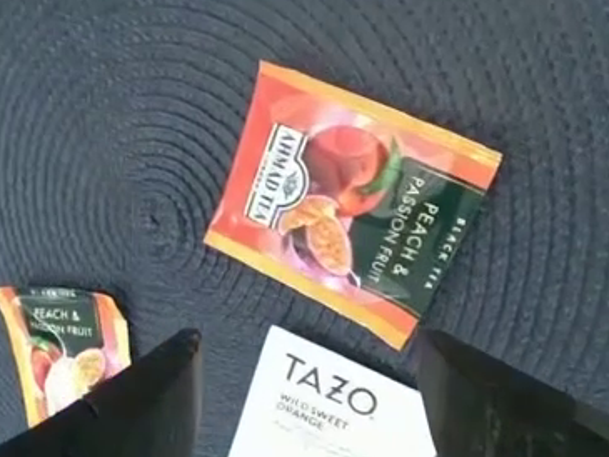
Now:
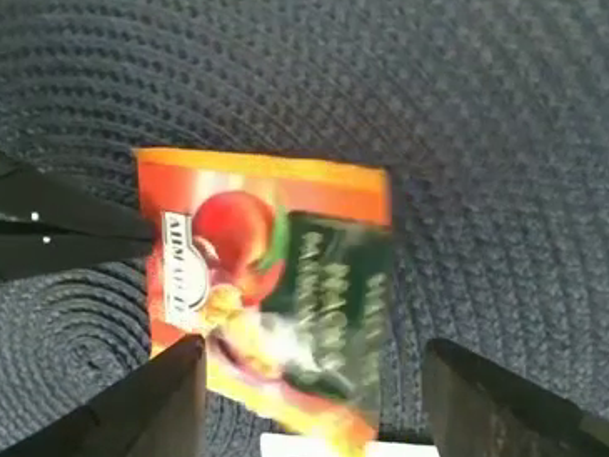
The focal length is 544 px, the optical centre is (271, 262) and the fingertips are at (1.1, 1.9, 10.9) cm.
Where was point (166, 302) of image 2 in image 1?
[249, 197]
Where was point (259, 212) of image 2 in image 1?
[377, 150]
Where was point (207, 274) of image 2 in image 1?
[307, 185]
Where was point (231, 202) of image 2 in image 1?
[353, 136]
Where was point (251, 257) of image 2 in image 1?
[357, 182]
